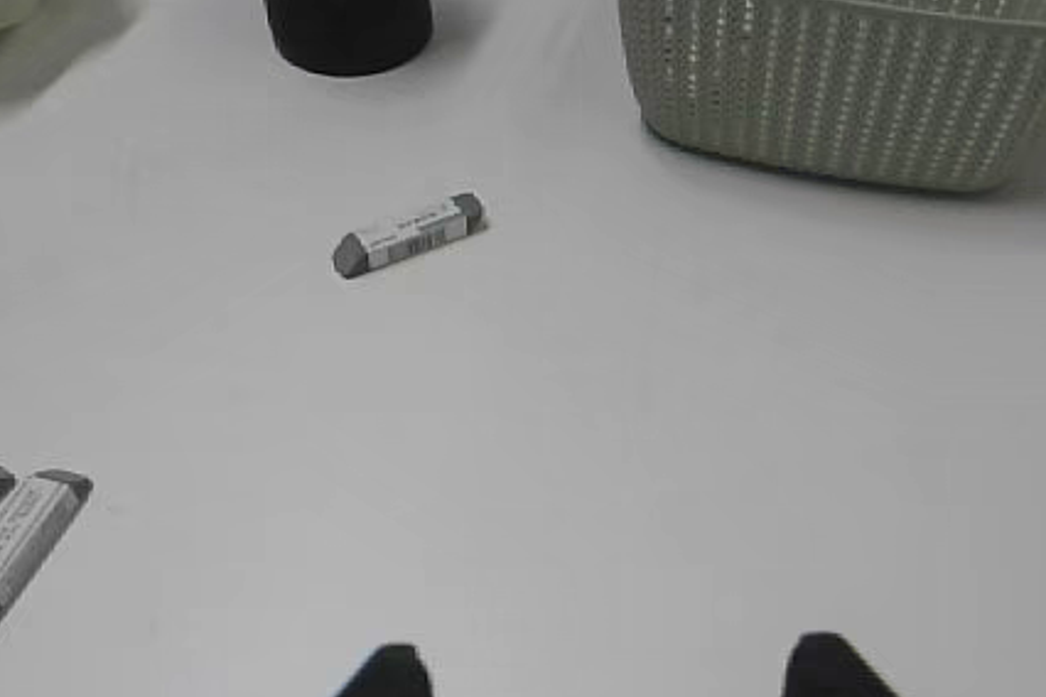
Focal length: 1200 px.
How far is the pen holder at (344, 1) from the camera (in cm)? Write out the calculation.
Real size ≈ 7.5 cm
Opposite edges: (268, 8), (430, 8)
Size in pixels = 430 - 268 = 162 px
Depth = focal length × real size / size in pixels = 1200 × 7.5 / 162 = 55.6 cm
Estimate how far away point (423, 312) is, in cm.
47.3
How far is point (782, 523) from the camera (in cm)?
41.6
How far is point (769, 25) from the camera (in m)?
0.481
